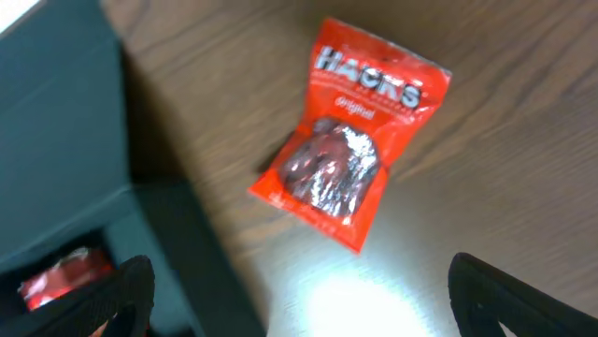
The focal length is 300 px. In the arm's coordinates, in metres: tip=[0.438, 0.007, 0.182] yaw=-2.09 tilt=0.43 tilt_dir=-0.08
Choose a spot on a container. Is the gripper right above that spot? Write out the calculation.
Container: pixel (65, 140)
Going straight down, the gripper lands at: (334, 201)
Offset right in the image ≈ -0.246 m
Offset up in the image ≈ 0.052 m
Image right, in the arm's axes = (cos(yaw), sin(yaw)) = (cos(-2.09), sin(-2.09)) = (-0.496, -0.868)
Image up, in the arm's axes = (-sin(yaw), cos(yaw)) = (0.868, -0.496)
Move = offset right × image right + offset up × image up = -0.246 × (-0.496, -0.868) + 0.052 × (0.868, -0.496) = (0.167, 0.188) m
Goal = tip + move = (0.438, 0.007) + (0.167, 0.188) = (0.605, 0.195) m
Length of the move = √(0.167² + 0.188²) = 0.251 m
Lined up (within 0.02 m)? 0.251 ≥ 0.02, so no
